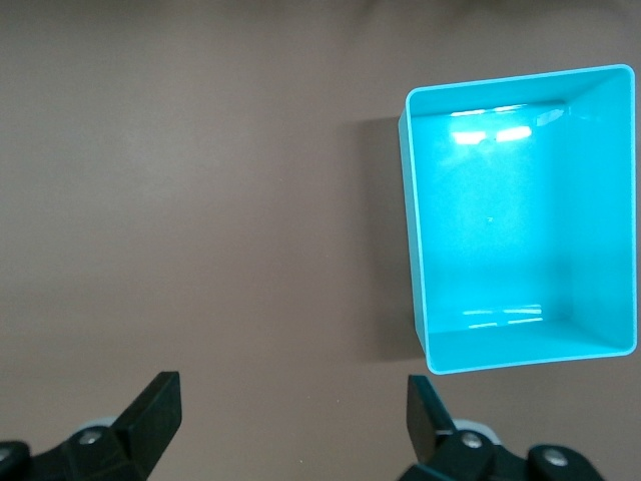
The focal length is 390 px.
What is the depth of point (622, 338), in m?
0.446
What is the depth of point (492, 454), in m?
0.099
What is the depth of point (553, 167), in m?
0.512
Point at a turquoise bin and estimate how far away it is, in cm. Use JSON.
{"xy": [519, 162], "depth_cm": 51.2}
